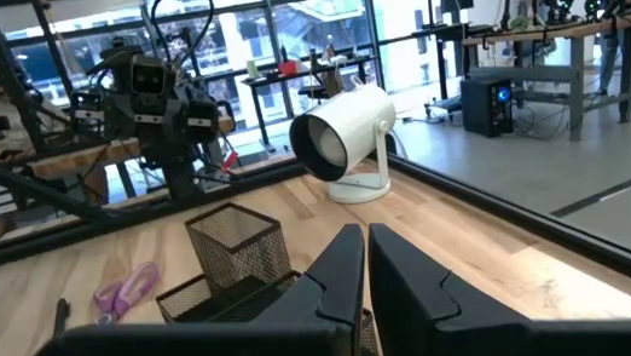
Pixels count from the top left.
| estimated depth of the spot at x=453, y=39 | 3645 millimetres |
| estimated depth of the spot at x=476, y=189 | 535 millimetres |
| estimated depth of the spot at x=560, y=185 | 2342 millimetres |
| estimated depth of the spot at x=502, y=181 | 2592 millimetres |
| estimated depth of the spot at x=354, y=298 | 65 millimetres |
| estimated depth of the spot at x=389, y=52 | 4582 millimetres |
